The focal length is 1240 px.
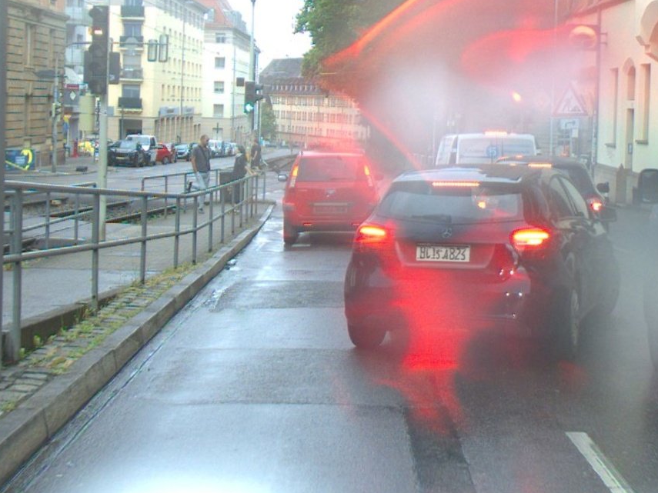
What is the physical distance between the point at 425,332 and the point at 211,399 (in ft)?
6.98

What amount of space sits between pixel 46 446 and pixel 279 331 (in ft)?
14.3

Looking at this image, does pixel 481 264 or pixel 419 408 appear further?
pixel 481 264

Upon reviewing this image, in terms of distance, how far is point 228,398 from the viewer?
786 cm

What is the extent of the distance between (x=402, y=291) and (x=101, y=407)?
8.28 feet

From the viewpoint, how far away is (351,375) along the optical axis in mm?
8560

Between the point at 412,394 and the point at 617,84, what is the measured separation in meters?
25.8

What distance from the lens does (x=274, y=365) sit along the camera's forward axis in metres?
8.88

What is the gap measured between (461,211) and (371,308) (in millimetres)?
968

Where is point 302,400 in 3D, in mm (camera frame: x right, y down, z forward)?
(-168, 913, 7823)

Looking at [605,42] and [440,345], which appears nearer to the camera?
[440,345]

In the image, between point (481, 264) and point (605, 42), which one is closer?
point (481, 264)

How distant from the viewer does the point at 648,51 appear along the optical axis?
2578 centimetres

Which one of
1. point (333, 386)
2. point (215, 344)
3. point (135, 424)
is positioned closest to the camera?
point (135, 424)

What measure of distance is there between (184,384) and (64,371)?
3.06 ft

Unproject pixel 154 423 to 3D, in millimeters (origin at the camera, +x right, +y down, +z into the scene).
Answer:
(-990, 952, 7129)

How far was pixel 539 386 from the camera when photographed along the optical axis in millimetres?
8573

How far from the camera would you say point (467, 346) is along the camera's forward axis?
9341 millimetres

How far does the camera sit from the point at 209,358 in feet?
30.0

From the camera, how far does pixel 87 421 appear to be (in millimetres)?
7084

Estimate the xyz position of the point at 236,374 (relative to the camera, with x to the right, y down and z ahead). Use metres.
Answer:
(-0.62, 0.82, 8.47)

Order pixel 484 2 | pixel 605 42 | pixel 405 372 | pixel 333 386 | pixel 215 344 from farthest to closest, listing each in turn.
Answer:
pixel 484 2 > pixel 605 42 > pixel 215 344 > pixel 405 372 > pixel 333 386

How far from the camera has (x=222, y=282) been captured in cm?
1466
